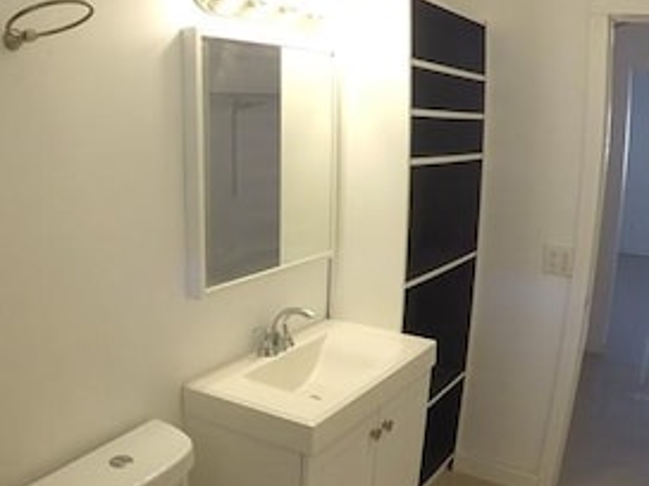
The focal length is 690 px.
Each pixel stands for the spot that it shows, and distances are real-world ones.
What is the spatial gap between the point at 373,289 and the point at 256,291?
1.69 feet

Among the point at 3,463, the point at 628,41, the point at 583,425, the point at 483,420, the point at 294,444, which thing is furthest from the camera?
the point at 628,41

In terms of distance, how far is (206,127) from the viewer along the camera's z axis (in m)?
1.93

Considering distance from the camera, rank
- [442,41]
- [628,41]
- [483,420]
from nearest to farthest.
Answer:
[442,41] → [483,420] → [628,41]

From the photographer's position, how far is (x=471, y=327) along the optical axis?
10.8ft

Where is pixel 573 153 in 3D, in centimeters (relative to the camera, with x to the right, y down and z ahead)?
(94, -33, 303)

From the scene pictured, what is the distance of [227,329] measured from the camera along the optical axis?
216cm

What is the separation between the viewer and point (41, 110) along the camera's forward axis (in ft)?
4.95

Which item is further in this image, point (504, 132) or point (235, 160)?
point (504, 132)

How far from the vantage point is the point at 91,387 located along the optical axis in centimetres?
168

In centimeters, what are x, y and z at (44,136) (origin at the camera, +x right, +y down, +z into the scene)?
(-64, -24, 152)

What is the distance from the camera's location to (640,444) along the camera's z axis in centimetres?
374

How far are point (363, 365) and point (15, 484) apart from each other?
1216mm

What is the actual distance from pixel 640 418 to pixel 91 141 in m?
3.53

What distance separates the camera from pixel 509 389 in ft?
10.6

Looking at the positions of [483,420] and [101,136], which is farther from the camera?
[483,420]

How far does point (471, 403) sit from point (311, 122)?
1.63 m

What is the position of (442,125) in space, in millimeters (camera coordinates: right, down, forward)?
(407, -421, 2777)

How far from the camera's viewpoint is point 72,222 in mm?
1598

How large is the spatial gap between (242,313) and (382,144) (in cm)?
79

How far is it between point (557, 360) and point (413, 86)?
54.1 inches

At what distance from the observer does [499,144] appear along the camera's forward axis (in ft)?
10.4

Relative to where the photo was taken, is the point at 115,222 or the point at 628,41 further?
the point at 628,41
